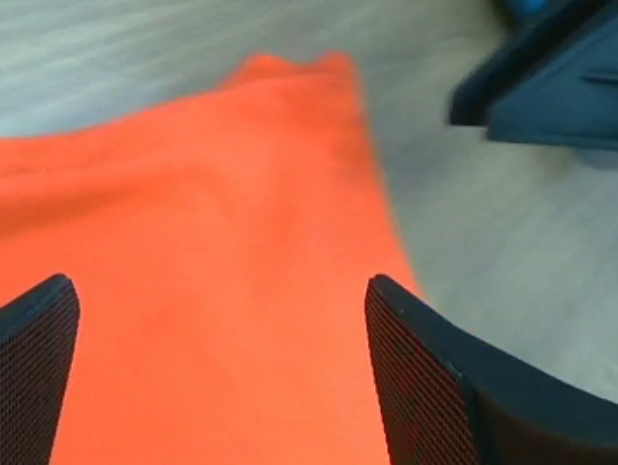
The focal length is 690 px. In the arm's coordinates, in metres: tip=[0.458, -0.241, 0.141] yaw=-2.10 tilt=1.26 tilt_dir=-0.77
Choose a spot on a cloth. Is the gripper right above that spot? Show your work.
Cloth: pixel (215, 222)
Going straight down, the gripper lands at: (22, 333)
Error right in the picture ≈ 0.077 m
Error up in the picture ≈ 0.052 m
Picture right, in the arm's axes = (cos(yaw), sin(yaw)) = (cos(-2.10), sin(-2.10)) = (-0.505, -0.863)
Picture up, in the arm's axes = (-sin(yaw), cos(yaw)) = (0.863, -0.505)
Move = error right × picture right + error up × picture up = 0.077 × (-0.505, -0.863) + 0.052 × (0.863, -0.505) = (0.006, -0.093) m
New position = tip + move = (0.458, -0.241) + (0.006, -0.093) = (0.464, -0.334) m
Length of the move = √(0.006² + (-0.093)²) = 0.093 m
Lined up (within 0.02 m)? 0.093 ≥ 0.02, so no
